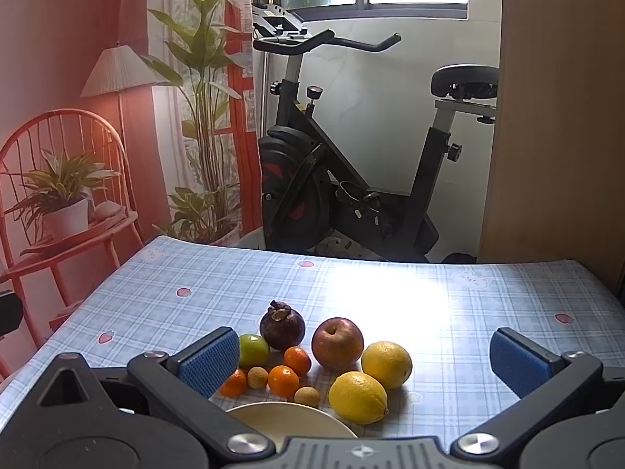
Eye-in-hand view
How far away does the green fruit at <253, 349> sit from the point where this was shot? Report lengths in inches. 18.2 inches.
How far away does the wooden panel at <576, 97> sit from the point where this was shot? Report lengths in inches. 23.9 inches.
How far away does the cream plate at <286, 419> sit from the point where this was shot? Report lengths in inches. 15.4 inches.
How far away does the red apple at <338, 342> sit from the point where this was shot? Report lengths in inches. 18.1 inches.
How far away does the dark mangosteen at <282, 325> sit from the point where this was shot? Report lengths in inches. 19.4 inches.
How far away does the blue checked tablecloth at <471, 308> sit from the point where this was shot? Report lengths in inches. 23.4 inches.
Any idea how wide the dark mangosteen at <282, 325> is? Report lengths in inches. 2.4 inches.
